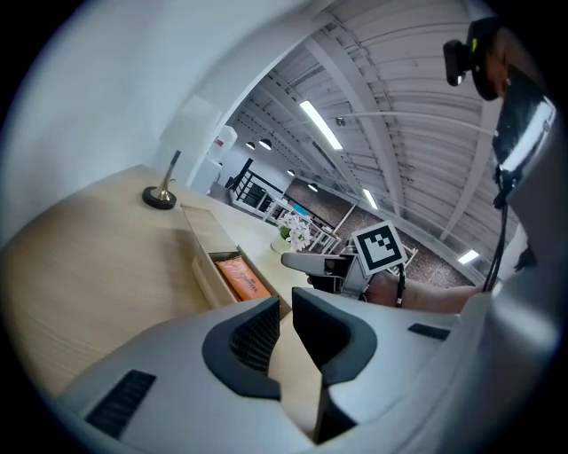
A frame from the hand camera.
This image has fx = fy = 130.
Of the two, pixel x=169, y=170 and pixel x=405, y=201, the one nearest the camera is pixel x=169, y=170.
Seen from the camera, pixel x=360, y=126 lies at a depth of 2.1m.
Seen from the camera, pixel x=192, y=120 lies at a depth of 0.3m.
Behind pixel x=267, y=103, at a greater camera distance, sits pixel x=307, y=144, by 1.1m.
